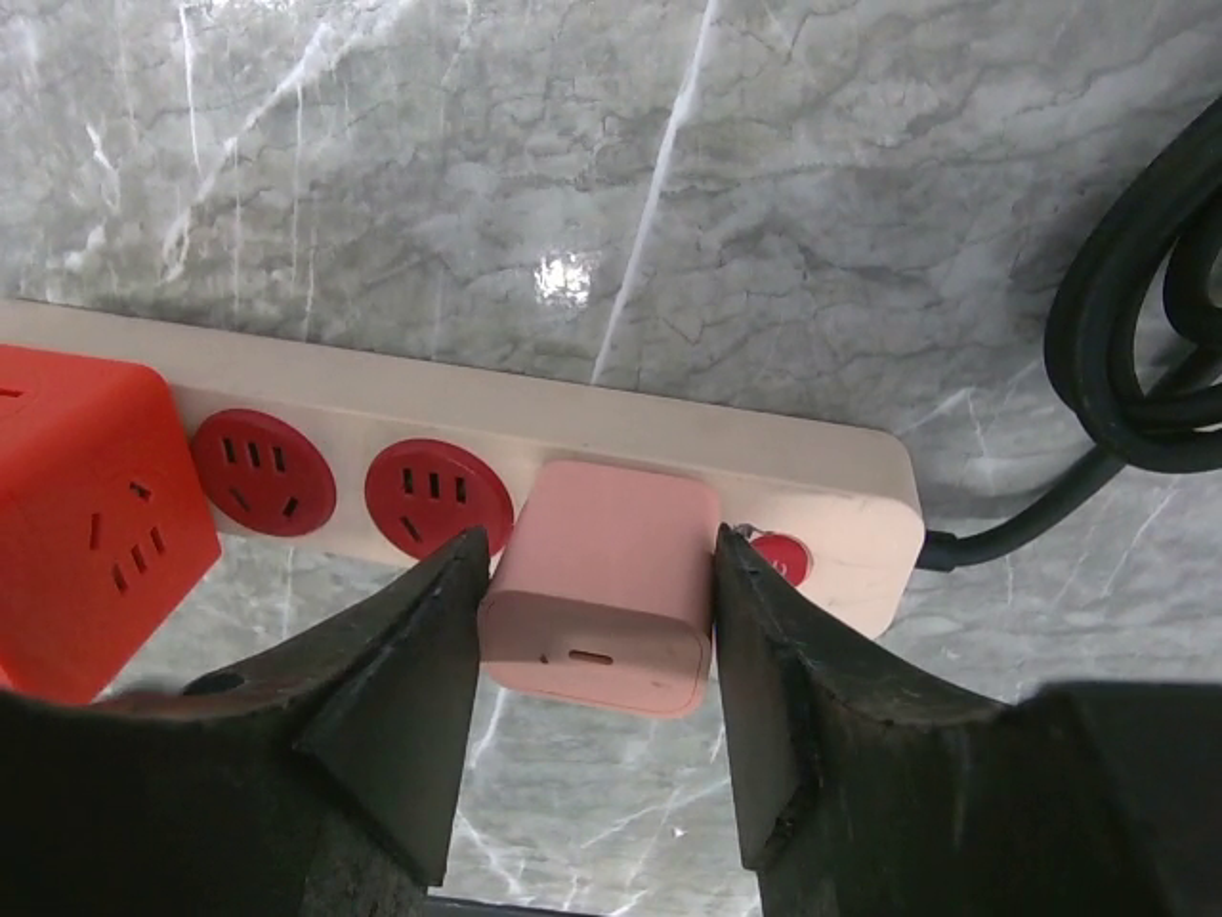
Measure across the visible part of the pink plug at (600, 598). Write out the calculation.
Physical size ≈ 4.9 cm
Endpoints: (583, 703), (622, 469)
Size in the image = √((622 − 583)² + (703 − 469)²) = 237 px
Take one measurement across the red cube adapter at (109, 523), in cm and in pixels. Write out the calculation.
Physical size ≈ 7.0 cm
Endpoints: (109, 362), (109, 681)
Size in the image = 681 − 362 = 319 px
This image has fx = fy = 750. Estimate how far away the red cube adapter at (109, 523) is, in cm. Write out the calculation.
Distance = focal length × physical size ÷ size in the image = 750 × 7.0 ÷ 319 = 16.5 cm
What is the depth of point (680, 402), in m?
0.185
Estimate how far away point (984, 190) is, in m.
0.151
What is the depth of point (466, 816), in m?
0.308
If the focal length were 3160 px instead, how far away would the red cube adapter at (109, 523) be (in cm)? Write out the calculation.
Distance = focal length × physical size ÷ size in the image = 3160 × 7.0 ÷ 319 = 69.3 cm
